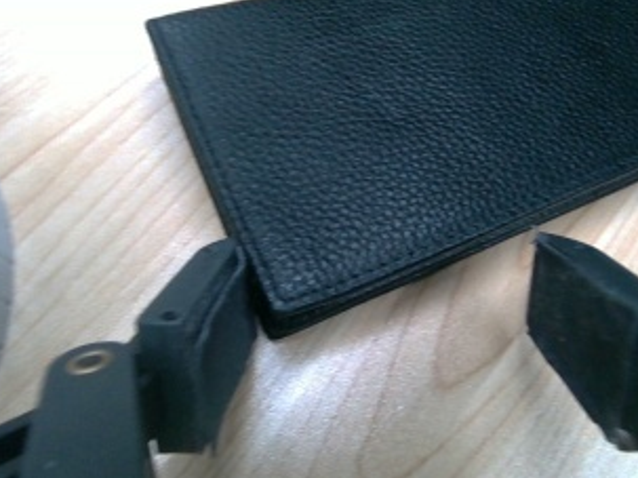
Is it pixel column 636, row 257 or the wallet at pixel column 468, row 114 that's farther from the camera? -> wallet at pixel column 468, row 114
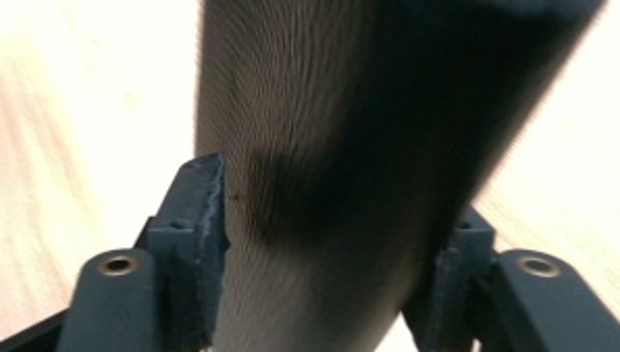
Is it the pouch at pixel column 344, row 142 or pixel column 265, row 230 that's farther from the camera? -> pixel column 265, row 230
